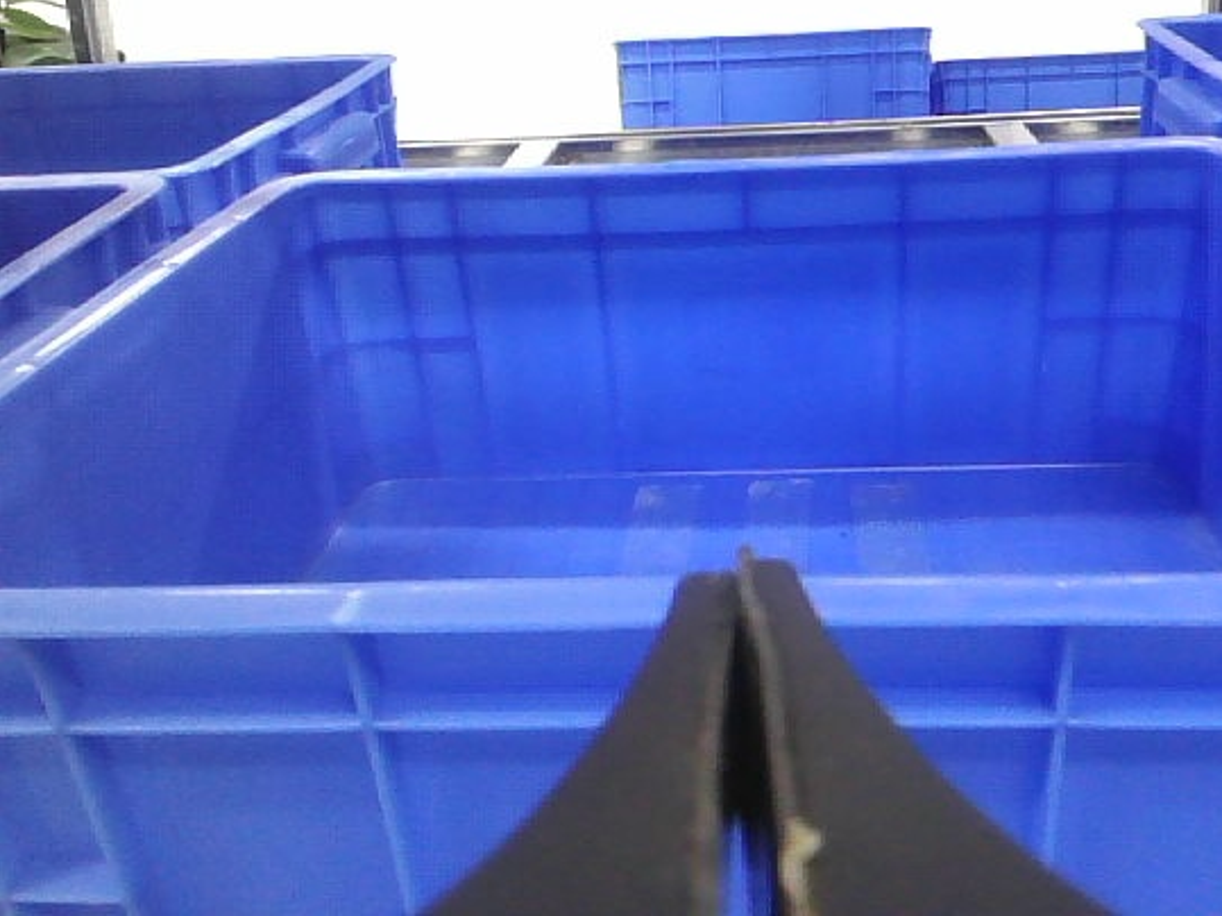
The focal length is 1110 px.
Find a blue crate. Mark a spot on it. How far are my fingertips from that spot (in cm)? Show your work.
Where the fingertips would meet: pixel (738, 649), depth ~ 11.7 cm
Blue crate: pixel (817, 75), depth ~ 144.3 cm
Forward = object depth - fingertip depth = 144.3 - 11.7 = 132.6 cm
Right of the fingertips ~ 11.1 cm
Down from the fingertips ~ -38.5 cm
Distance = sqrt(forward**2 + right**2 + down**2) = sqrt(132.6**2 + 11.1**2 + (-38.5)**2) = 138.5 cm
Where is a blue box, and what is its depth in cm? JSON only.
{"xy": [1053, 82], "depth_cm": 168.3}
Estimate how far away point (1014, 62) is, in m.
1.675
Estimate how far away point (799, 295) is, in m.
0.505
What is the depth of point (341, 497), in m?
0.528
